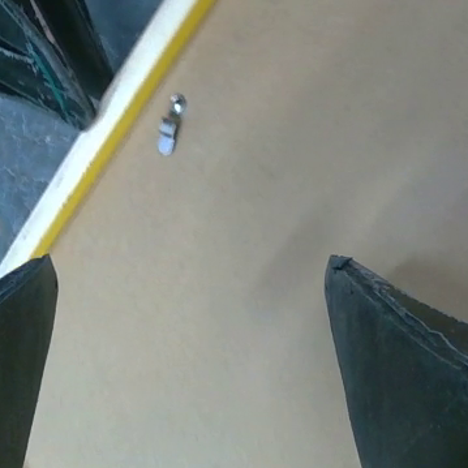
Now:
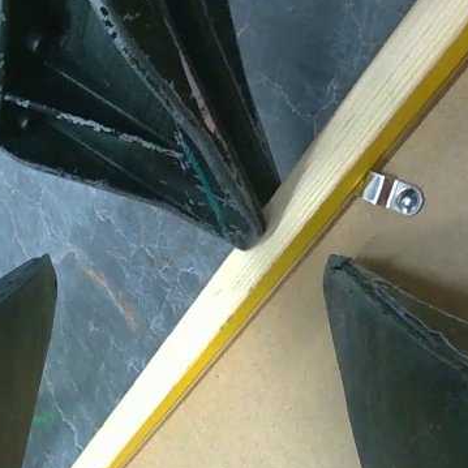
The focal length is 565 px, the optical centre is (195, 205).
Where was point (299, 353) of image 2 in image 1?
[115, 214]
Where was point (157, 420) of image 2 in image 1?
hidden
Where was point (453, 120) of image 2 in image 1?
[199, 52]
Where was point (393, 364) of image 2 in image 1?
on the gripper
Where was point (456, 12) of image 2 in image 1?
out of view
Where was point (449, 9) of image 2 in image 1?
out of view
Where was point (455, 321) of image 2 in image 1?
on the gripper
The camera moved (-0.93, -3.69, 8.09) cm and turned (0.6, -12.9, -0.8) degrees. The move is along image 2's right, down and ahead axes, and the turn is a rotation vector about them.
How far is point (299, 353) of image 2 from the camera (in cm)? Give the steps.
Same point in image 1: (115, 214)
Lens distortion: small
With the camera's turn undone = (115, 214) rotated by (-0.6, 12.9, 0.8) degrees = (243, 220)
Shift in y = 220 - 353 = -133 px
Pixels from centre = 220 - 205 = 15 px
Depth = (focal length * move down - pixels from centre * move ahead) / shift = (565 * (-3.69) - 15 * 8.09) / (-133) = (-2084.85 - 121.35) / (-133) = -2206.2 / (-133) = 16.6 cm
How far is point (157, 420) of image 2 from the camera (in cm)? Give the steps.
Same point in image 1: hidden, so can't triangulate
Depth by eye: about 21.2 cm
